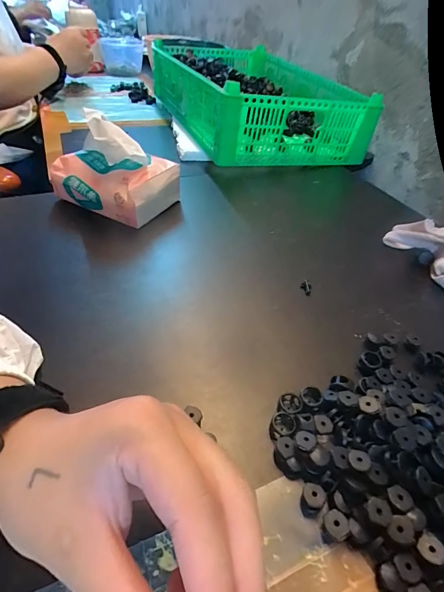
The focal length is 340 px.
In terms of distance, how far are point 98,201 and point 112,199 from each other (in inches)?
0.77

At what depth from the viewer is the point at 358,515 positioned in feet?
0.621

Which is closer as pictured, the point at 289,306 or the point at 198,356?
the point at 198,356

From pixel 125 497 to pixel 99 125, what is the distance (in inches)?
15.00

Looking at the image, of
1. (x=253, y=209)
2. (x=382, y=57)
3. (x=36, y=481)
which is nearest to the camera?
(x=36, y=481)

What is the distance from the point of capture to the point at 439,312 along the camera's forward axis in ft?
1.090

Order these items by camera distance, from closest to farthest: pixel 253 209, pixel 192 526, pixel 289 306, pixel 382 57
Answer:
1. pixel 192 526
2. pixel 289 306
3. pixel 253 209
4. pixel 382 57

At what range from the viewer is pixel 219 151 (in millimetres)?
530

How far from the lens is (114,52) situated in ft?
3.536

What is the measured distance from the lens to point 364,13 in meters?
0.621

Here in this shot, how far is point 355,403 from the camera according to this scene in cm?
22.9

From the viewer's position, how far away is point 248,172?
0.551 m

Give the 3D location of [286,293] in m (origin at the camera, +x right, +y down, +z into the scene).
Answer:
(0.066, -0.003, 0.343)

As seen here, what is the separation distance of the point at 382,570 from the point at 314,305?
0.206 metres

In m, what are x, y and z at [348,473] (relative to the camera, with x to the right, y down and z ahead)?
(0.075, 0.105, 0.198)

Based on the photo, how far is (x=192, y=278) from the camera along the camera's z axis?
0.350 meters

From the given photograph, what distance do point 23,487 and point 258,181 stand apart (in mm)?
499

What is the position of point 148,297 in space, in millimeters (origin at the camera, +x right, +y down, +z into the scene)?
(-71, 1, 324)

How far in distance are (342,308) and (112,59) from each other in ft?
3.782

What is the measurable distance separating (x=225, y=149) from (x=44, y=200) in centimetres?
27.6

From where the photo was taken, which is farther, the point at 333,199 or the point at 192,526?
the point at 333,199

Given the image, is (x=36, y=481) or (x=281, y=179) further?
(x=281, y=179)

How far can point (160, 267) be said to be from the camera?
35.8 centimetres
